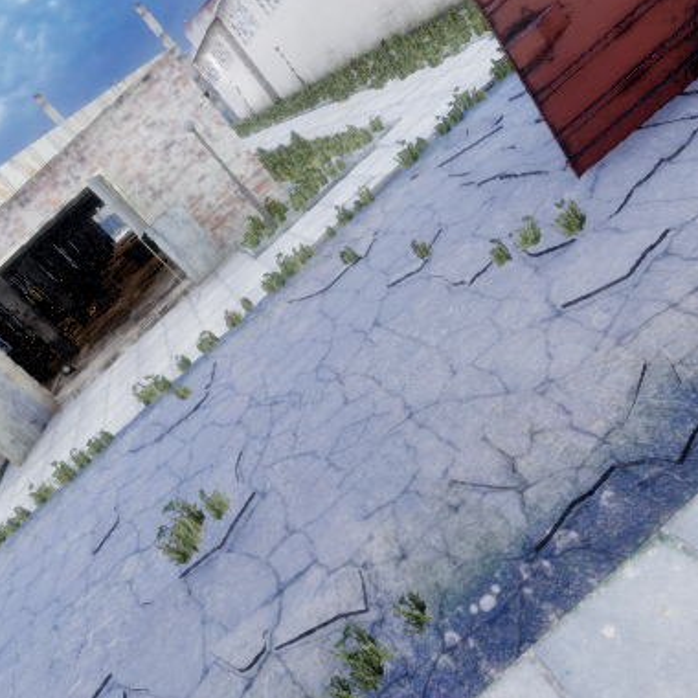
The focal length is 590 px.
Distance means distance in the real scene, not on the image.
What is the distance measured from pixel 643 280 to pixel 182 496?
5.71 metres

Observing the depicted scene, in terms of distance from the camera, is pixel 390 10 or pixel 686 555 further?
pixel 390 10

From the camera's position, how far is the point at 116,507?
8576mm

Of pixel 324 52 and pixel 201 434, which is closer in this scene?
pixel 201 434

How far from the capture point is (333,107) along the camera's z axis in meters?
25.2

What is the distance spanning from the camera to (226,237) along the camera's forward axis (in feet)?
55.3

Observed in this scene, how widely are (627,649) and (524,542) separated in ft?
2.92

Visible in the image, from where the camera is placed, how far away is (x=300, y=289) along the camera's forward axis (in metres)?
10.5

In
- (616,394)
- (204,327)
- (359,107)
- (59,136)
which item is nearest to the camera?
(616,394)

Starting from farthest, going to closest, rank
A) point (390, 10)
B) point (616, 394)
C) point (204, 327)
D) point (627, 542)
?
point (390, 10)
point (204, 327)
point (616, 394)
point (627, 542)

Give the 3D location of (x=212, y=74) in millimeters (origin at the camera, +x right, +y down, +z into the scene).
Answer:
(-14656, -29007, 60509)

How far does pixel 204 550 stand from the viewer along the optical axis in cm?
605

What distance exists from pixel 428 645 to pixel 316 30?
33.9 m

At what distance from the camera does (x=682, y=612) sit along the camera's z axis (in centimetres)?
313

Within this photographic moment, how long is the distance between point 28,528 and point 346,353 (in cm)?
751

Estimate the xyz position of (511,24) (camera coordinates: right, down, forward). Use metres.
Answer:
(1.61, -3.29, 6.15)

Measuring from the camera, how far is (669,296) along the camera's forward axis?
4.79 metres

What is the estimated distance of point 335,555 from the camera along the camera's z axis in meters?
4.94

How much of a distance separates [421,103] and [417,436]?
11.8 m

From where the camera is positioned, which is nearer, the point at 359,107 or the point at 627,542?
the point at 627,542

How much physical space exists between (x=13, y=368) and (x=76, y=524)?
856 cm

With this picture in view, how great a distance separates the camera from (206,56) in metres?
53.8

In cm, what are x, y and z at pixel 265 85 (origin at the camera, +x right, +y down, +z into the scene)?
(-706, -2167, 4757)
